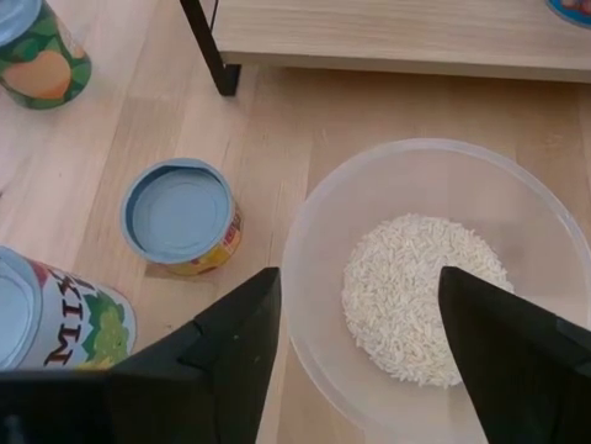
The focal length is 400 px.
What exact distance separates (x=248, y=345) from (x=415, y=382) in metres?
0.167

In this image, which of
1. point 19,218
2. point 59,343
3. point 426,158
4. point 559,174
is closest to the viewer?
point 59,343

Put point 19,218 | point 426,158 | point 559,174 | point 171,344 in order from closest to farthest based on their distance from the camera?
point 171,344, point 426,158, point 559,174, point 19,218

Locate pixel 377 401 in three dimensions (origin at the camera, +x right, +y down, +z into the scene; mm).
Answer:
(39, 85, 189)

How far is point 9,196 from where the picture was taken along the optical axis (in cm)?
28.5

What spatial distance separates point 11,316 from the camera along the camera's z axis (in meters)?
0.173

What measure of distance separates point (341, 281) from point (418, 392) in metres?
0.072

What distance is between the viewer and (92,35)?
33.0cm

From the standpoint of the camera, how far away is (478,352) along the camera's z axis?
8.5 centimetres

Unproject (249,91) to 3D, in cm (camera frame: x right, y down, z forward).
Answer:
(-3.3, -9.5, 29.9)

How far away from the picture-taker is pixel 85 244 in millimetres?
268

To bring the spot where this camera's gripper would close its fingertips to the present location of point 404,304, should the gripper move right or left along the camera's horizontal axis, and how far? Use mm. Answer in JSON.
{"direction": "right", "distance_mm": 43}

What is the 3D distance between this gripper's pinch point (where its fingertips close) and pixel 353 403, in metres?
0.094

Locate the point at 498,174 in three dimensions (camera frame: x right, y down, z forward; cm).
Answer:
(11.4, -2.7, 21.7)

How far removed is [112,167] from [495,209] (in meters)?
0.251

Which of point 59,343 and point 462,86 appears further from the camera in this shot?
point 462,86

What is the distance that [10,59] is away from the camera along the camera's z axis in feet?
0.861

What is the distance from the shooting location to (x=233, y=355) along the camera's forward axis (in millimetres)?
67

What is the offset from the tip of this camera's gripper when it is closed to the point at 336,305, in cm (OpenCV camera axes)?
(0.5, 2.9, 12.1)

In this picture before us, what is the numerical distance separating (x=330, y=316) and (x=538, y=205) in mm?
128

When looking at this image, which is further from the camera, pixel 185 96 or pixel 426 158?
pixel 185 96

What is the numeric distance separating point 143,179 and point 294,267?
0.108m

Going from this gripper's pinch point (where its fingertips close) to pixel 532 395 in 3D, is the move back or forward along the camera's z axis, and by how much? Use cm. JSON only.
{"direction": "back", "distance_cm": 4.1}

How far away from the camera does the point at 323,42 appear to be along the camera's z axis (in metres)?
0.253

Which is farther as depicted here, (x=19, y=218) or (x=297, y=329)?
(x=19, y=218)

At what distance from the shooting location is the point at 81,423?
0.123 ft

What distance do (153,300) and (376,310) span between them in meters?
0.134
